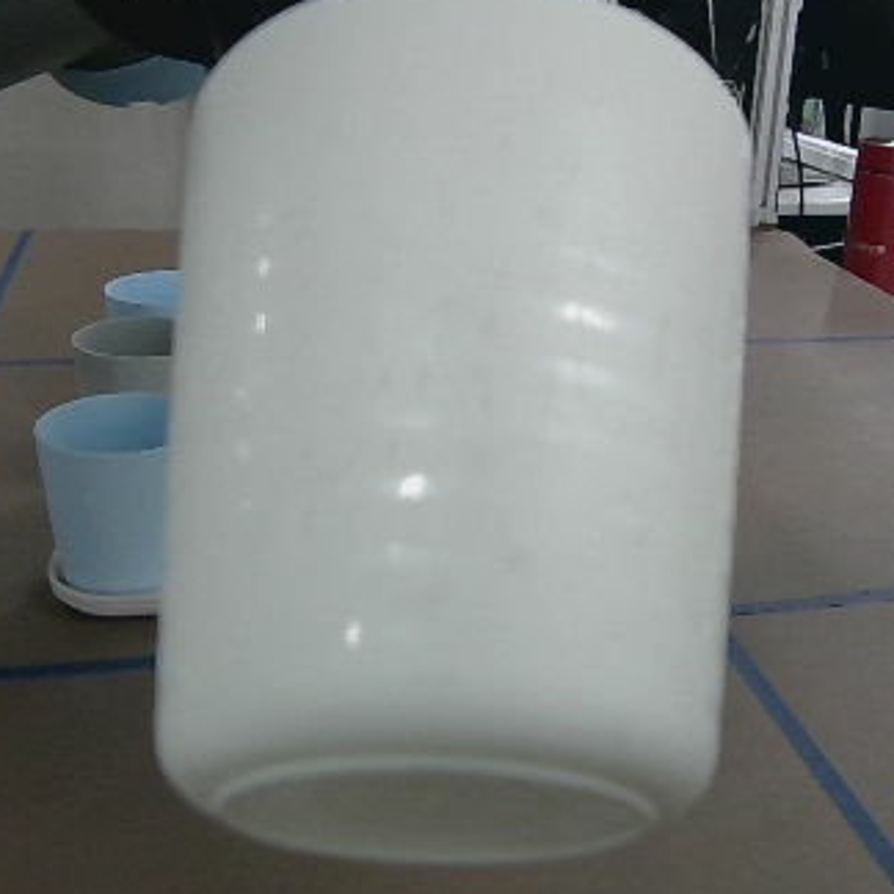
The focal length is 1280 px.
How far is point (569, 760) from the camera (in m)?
0.142
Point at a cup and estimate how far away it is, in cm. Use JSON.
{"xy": [442, 613], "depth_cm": 14.2}
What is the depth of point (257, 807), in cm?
15.3
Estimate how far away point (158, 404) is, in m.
0.627
